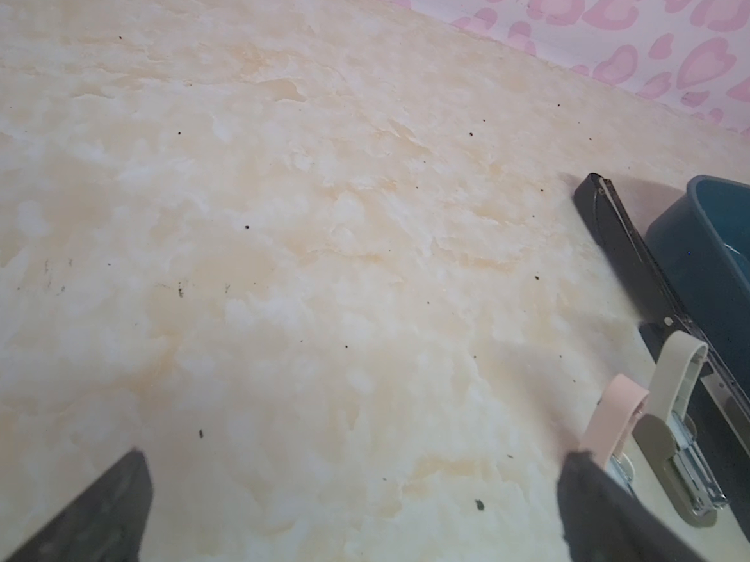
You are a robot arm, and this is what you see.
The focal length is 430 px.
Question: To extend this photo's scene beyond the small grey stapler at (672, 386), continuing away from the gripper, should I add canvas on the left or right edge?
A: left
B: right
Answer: B

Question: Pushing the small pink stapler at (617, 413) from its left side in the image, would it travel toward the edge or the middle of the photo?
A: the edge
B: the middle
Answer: A

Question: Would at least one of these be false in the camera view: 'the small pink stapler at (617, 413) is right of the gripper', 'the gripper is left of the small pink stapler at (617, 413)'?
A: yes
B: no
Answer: B

